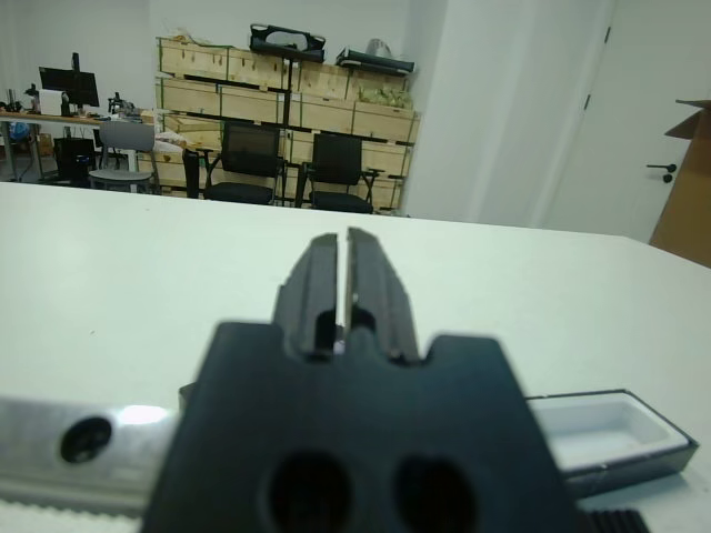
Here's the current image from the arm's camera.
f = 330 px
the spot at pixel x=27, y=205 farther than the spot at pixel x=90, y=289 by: 18 centimeters.
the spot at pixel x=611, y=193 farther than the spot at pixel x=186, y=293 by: 214 centimeters.
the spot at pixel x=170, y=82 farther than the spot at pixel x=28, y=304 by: 274 centimeters.
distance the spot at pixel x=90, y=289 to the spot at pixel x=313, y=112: 330 centimeters.
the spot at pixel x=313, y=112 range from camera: 321 centimeters.
